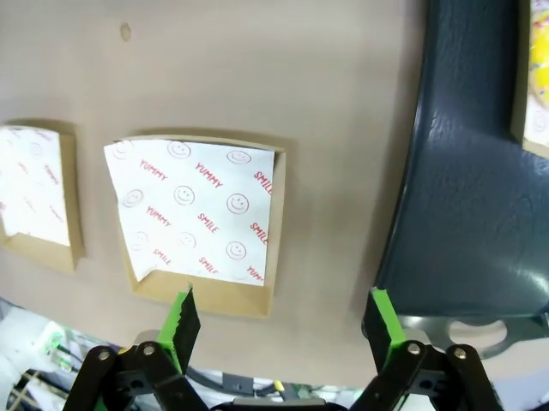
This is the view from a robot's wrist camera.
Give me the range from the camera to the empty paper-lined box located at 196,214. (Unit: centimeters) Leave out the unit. 25.7
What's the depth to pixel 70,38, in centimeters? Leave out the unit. 20.4
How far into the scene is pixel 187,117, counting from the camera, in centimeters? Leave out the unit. 22.7
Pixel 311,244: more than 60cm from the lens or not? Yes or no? no
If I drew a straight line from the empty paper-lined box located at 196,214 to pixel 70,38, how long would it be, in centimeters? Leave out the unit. 20.4
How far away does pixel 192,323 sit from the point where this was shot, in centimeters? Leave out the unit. 12.5
